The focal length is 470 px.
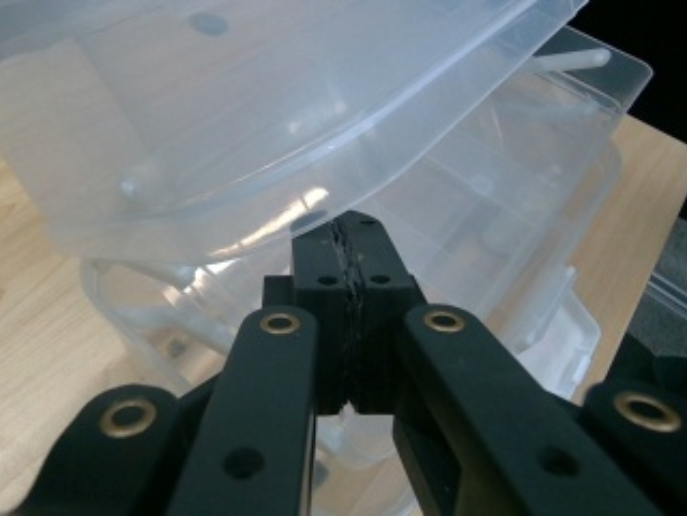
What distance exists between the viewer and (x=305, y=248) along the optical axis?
110mm

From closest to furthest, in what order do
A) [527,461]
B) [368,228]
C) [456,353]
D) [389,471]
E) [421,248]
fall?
[527,461] → [456,353] → [368,228] → [389,471] → [421,248]

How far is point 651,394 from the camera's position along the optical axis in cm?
6.6

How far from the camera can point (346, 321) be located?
9.2 centimetres

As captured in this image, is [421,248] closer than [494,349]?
No

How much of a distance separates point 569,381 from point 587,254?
19.2 cm

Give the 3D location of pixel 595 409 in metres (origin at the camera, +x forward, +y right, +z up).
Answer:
(0.064, 0.033, -0.020)

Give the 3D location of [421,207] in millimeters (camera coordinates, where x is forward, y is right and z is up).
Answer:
(384, 62, 41)

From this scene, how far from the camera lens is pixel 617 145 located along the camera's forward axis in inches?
20.20

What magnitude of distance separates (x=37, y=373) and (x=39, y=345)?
0.062ft

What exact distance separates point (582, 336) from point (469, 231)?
0.12 metres

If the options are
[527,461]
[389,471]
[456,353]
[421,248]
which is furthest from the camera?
[421,248]

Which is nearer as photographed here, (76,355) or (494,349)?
(494,349)

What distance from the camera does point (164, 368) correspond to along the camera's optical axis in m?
0.29

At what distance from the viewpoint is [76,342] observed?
11.30 inches

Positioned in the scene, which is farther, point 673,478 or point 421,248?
point 421,248

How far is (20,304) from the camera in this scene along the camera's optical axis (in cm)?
29.3

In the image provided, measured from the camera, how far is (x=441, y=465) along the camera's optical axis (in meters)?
0.07

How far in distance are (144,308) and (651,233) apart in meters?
0.45

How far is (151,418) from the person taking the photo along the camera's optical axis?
2.29 inches

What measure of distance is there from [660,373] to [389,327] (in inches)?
16.29

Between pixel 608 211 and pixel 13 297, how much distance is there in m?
0.50

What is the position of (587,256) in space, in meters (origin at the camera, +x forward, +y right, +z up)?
(0.420, 0.208, 0.001)
